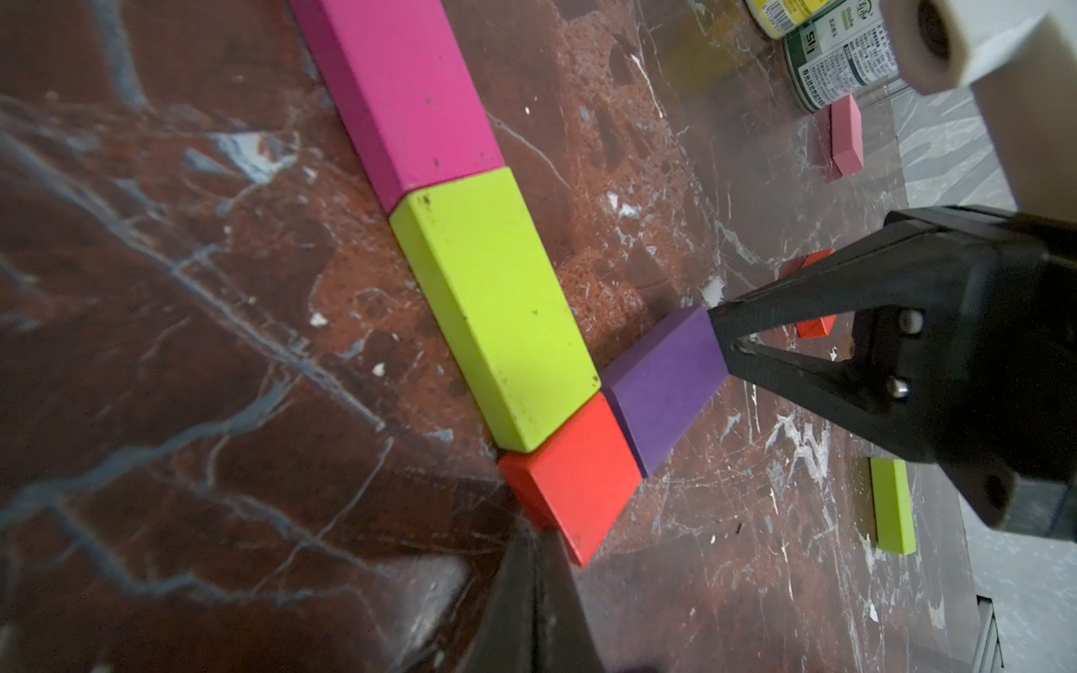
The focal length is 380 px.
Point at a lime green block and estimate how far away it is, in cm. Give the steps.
Location: (465, 232)
Edges: (443, 183), (559, 425)
Apparent size = sqrt((559 - 443)^2 + (425 - 183)^2) = 268 px
Physical size: about 5.9 cm
Depth = focal length * physical size / apparent size = 380 * 5.9 / 268 = 8.4 cm
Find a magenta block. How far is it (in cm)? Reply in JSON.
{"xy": [383, 45], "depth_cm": 7.8}
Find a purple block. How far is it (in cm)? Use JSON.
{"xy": [663, 379], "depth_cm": 12.1}
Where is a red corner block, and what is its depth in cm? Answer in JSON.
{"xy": [574, 482], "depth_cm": 9.4}
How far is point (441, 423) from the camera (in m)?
0.091
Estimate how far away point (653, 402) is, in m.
0.116
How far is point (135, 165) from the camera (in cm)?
6.5
